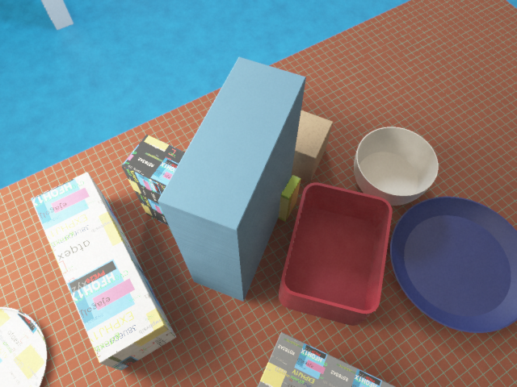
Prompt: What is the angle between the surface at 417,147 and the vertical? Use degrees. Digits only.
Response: 6

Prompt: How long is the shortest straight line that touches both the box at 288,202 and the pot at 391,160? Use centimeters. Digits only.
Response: 9

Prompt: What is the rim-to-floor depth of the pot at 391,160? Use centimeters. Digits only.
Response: 5

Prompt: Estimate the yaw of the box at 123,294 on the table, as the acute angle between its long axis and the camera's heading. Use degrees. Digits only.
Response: 32

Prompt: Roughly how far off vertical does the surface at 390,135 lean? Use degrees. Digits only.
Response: 5

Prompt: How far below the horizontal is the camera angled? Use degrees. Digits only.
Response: 63

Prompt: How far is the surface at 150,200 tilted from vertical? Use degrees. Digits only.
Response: 0

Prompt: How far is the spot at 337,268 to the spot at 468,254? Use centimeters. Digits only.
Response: 19

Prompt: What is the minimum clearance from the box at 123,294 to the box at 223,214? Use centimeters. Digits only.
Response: 5

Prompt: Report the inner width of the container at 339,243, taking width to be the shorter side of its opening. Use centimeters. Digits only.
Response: 11

